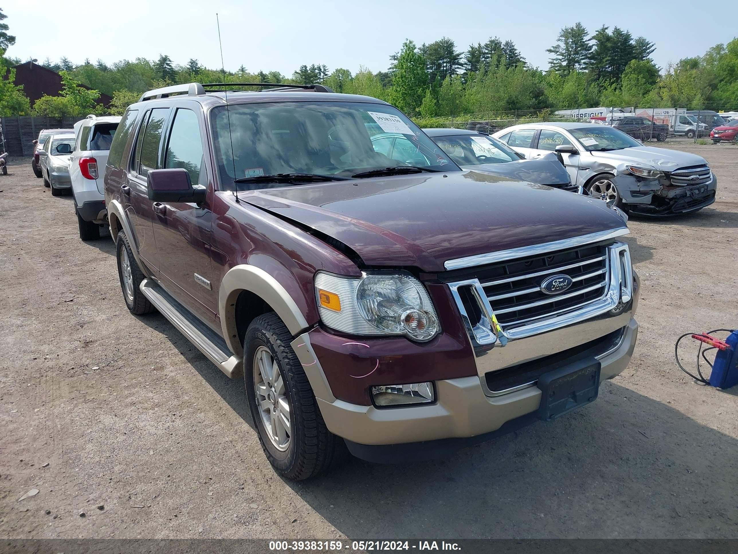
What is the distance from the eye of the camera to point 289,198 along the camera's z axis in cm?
313

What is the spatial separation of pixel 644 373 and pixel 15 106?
51.7 m

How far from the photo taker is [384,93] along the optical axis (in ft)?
255

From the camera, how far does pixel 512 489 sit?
2.92 m

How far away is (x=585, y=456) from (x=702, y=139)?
39291 mm

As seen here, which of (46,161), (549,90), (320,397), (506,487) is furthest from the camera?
(549,90)

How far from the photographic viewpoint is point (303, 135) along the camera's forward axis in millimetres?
3709

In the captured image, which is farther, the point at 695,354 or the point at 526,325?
the point at 695,354

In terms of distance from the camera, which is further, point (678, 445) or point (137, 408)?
point (137, 408)

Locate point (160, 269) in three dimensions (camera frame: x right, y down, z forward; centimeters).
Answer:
(-162, -5, 443)

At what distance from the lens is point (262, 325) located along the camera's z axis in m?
2.83

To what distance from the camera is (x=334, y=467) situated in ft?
9.39

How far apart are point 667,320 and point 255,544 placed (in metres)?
4.21

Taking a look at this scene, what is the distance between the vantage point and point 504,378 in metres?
2.54

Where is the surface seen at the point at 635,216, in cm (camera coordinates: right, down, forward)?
(485, -110, 1034)

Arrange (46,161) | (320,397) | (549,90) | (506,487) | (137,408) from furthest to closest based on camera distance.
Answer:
(549,90) → (46,161) → (137,408) → (506,487) → (320,397)

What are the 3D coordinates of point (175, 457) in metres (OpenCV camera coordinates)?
(-1.11, 1.03, 3.26)

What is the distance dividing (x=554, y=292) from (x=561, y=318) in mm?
134

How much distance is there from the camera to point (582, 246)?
2.75m

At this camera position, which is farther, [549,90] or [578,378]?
[549,90]

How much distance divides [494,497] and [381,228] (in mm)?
1474

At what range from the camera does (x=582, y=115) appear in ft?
151

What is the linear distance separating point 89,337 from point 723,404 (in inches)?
200
